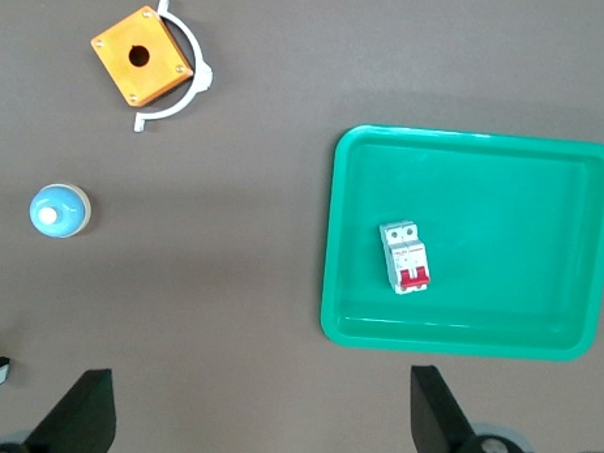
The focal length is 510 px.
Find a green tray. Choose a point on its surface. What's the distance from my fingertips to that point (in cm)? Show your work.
Where the fingertips would meet: pixel (262, 376), depth ≈ 16.4 cm
Green tray: pixel (514, 213), depth ≈ 60.3 cm
Ahead = object depth - fingertip depth = 60.3 - 16.4 = 43.9 cm
Right of the fingertips ≈ 27.4 cm
Down from the fingertips ≈ -3.5 cm
Distance = √(ahead² + right² + down²) = √(43.9² + 27.4² + (-3.5)²) = 51.9 cm
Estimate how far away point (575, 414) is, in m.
0.64
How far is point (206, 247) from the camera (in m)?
0.61
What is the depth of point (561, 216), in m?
0.60
